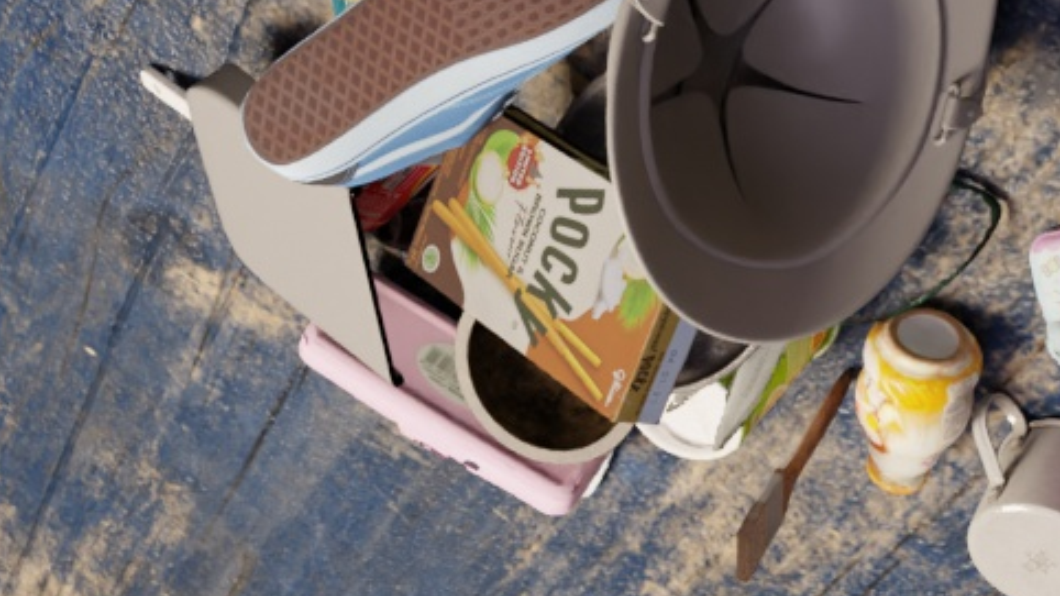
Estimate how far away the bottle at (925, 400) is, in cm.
109.4
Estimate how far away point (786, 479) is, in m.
1.097
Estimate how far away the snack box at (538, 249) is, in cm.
103.5
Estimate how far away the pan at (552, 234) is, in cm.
110.7
